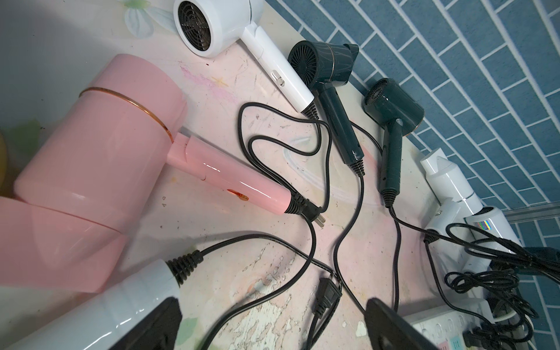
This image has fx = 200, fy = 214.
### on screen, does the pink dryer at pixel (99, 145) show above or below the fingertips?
above

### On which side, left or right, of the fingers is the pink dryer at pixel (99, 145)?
left

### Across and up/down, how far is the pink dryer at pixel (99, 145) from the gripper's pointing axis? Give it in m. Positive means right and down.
(-0.114, -0.053)

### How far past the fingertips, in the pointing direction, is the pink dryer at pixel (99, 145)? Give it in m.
0.065

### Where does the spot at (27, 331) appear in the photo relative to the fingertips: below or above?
below

